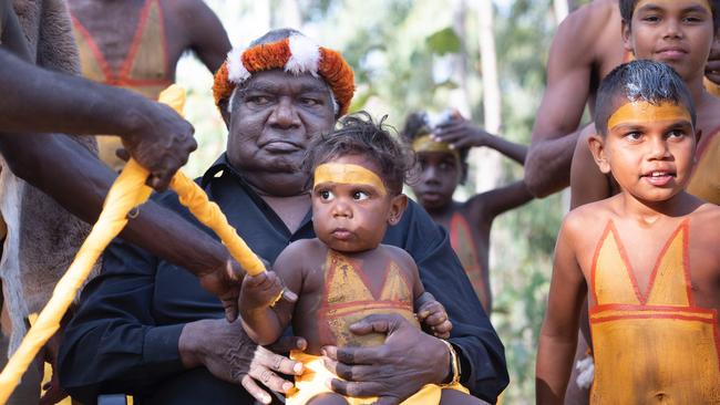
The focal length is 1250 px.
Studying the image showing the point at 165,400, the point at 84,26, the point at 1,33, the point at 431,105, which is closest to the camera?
the point at 1,33

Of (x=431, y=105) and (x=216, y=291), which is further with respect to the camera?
(x=431, y=105)

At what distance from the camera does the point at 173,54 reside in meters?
6.57

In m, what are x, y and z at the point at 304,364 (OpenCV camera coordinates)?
(-0.17, 0.50, 3.83)

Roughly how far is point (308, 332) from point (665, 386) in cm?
112

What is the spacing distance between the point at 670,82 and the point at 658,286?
2.13 ft

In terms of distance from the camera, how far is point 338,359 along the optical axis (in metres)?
3.79

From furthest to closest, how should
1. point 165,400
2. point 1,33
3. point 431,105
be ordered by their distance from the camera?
point 431,105 > point 165,400 > point 1,33

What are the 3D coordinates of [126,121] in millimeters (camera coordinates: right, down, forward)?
(-567, -198, 3049)

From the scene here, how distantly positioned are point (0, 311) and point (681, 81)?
230 centimetres

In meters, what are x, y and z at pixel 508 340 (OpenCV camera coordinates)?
(1.73, 1.60, 14.57)

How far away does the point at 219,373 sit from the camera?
4020 millimetres

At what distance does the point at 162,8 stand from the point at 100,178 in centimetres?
287

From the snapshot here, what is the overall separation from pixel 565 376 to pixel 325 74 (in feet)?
4.74

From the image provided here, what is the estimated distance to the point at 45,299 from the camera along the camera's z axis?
4395 millimetres

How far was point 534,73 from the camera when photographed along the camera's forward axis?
25234 millimetres

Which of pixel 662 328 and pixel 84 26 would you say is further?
pixel 84 26

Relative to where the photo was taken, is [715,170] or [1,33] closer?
[1,33]

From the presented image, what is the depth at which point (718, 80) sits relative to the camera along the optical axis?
5090 mm

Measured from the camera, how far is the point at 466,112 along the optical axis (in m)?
16.8

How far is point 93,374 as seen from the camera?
13.7ft

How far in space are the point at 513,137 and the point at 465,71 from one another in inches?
125

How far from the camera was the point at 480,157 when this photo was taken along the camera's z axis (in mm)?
19094
